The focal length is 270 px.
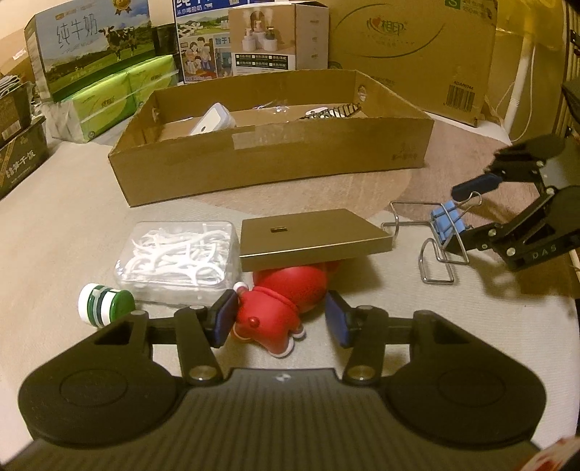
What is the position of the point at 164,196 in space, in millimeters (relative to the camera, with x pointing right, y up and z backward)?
(-115, 32, -244)

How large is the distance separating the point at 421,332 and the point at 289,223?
0.112 metres

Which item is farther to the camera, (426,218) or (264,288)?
(426,218)

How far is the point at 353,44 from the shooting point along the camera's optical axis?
0.402 metres

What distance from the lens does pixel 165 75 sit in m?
0.474

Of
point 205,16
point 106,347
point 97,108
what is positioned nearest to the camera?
point 106,347

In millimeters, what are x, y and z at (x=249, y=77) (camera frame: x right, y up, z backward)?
(-50, 229, -359)

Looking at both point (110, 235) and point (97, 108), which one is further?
point (97, 108)

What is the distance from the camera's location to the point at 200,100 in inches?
14.51

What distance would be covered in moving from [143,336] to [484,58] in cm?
56.1

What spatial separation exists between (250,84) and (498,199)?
0.380 m

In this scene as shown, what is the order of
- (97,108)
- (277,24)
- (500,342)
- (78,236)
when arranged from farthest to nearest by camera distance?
(97,108)
(277,24)
(78,236)
(500,342)

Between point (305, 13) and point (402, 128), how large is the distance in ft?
0.842

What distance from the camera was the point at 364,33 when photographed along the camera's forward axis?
376 millimetres

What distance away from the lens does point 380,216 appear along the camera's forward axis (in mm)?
228

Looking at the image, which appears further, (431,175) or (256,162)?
(431,175)

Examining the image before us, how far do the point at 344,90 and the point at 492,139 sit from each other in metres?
0.288

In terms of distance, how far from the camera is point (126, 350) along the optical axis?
0.203 feet

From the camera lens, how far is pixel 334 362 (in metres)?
0.144

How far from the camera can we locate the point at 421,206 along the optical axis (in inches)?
9.36

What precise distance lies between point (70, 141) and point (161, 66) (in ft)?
0.808

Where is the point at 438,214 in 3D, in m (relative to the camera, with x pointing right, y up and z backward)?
(0.143, 0.014, -0.219)

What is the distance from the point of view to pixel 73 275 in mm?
183
